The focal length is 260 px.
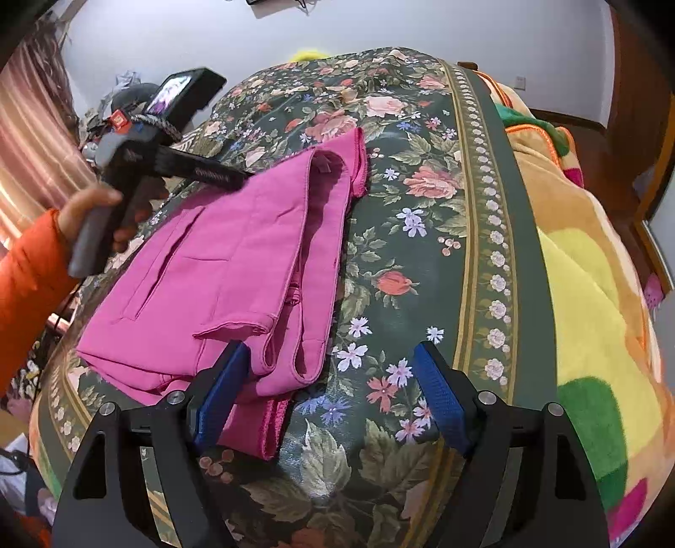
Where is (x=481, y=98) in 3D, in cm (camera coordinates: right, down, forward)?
(21.7, -26.0, 25.7)

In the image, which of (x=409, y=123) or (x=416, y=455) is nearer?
(x=416, y=455)

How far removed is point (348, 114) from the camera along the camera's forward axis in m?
0.28

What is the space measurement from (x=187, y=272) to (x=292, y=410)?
0.411 ft

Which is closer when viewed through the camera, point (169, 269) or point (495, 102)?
point (169, 269)

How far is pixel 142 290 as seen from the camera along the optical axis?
17.1 cm

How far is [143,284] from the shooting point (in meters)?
0.17

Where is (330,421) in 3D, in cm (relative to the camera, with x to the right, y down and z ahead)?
(0.1, 6.4, 10.6)

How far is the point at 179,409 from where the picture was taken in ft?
0.21

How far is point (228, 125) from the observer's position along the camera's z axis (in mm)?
563

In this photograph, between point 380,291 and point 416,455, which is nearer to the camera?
point 416,455

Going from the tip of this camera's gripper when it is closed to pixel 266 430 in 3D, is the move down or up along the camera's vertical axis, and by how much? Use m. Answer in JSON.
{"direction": "down", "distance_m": 0.031}

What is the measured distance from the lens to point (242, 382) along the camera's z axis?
0.335ft

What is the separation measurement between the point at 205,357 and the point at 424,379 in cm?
11.1

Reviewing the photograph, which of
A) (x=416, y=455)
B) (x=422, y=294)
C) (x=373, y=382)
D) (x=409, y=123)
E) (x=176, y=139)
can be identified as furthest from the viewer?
(x=409, y=123)

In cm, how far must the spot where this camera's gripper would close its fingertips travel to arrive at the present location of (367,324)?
2.5

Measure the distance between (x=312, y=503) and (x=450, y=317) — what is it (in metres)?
0.12

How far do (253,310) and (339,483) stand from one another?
0.310ft

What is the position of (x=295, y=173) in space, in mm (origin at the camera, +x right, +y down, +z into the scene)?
(-26, -79, 182)

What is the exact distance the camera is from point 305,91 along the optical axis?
13.48 inches

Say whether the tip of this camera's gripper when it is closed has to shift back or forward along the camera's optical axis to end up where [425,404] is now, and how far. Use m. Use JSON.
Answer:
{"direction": "back", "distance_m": 0.023}

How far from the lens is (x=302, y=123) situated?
0.966 ft

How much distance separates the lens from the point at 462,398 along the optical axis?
2.80 inches

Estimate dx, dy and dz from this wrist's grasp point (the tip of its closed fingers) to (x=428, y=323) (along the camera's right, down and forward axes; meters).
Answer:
(0.053, -0.013, 0.004)

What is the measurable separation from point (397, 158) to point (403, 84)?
226mm

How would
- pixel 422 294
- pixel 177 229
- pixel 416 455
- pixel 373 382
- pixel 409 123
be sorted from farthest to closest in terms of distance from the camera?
pixel 409 123, pixel 177 229, pixel 422 294, pixel 373 382, pixel 416 455

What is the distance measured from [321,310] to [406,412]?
6.8cm
